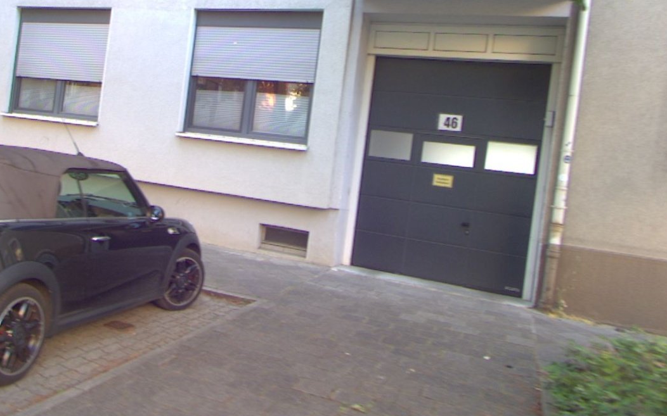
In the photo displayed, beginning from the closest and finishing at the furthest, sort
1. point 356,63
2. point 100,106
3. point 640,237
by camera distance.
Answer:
1. point 640,237
2. point 356,63
3. point 100,106

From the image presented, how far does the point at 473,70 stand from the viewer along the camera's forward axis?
29.6 feet

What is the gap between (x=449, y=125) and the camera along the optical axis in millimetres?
9142

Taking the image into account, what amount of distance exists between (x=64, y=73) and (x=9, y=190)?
7322mm

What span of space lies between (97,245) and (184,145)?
5195 millimetres

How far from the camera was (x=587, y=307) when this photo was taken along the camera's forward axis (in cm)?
805

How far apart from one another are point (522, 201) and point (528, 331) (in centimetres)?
234

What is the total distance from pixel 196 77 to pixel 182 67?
0.91 ft

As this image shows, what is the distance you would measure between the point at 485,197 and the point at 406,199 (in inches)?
41.6

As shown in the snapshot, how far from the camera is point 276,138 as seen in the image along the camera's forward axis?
9.19m

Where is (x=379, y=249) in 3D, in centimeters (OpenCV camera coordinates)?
(64, 58, 941)

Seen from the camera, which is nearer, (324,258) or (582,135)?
(582,135)

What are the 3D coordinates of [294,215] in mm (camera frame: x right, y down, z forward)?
(-584, 102, 9174)

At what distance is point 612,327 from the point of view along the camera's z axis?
7.94 meters

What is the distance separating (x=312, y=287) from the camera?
7.64 metres

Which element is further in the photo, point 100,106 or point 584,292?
point 100,106

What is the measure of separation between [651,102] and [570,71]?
3.03 feet

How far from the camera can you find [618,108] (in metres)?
7.98

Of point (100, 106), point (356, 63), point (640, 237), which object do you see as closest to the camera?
point (640, 237)

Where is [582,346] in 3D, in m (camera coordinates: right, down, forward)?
(2.44, 1.32, 6.83)

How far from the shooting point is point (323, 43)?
883 centimetres

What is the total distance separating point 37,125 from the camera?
1031 cm
